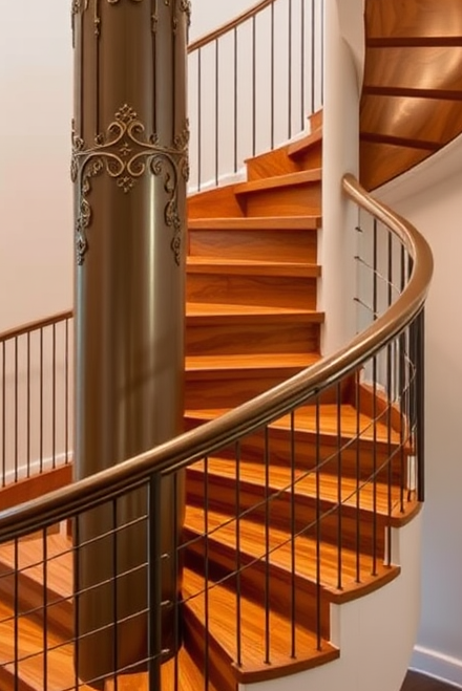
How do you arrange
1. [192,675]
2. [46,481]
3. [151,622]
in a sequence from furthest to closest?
[46,481]
[192,675]
[151,622]

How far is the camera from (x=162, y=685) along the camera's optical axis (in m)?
2.28

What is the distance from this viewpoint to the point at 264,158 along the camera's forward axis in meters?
3.91

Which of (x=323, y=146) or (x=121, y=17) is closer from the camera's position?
(x=121, y=17)

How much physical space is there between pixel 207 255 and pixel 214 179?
149 cm

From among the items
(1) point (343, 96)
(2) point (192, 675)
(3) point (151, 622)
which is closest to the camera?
(3) point (151, 622)

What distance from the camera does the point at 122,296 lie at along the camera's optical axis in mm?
2350

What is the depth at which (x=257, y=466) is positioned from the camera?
2885mm

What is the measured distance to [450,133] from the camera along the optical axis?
121 inches

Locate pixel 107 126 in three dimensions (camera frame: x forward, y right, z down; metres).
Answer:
(2.28, -0.36, -0.65)

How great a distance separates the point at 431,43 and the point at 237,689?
221cm

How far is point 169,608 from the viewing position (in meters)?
2.45

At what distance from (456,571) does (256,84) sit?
9.29ft

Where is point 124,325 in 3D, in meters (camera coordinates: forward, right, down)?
(2.36, -0.32, -0.06)

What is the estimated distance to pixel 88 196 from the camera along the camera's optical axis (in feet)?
7.67

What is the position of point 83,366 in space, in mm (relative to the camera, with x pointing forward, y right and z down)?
(2414, -448, 58)

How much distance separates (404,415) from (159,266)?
0.87 metres

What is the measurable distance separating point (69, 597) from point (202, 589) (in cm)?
42

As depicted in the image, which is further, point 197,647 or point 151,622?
point 197,647

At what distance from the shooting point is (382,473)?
287cm

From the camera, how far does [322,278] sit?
3.19 m

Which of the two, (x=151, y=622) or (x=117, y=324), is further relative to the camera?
(x=117, y=324)

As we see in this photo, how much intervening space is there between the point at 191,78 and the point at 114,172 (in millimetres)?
2777
